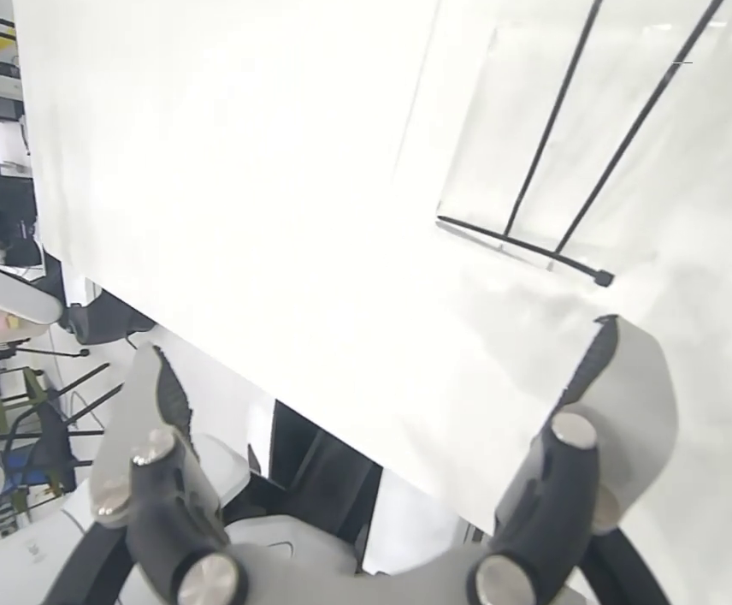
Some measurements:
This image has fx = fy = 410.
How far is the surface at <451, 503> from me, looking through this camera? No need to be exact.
approximately 22cm
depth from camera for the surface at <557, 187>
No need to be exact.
approximately 17cm
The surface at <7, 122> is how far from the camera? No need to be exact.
approximately 262cm
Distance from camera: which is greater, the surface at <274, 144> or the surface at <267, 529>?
the surface at <267, 529>
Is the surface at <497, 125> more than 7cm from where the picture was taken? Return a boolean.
true
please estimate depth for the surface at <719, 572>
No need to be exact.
approximately 14cm
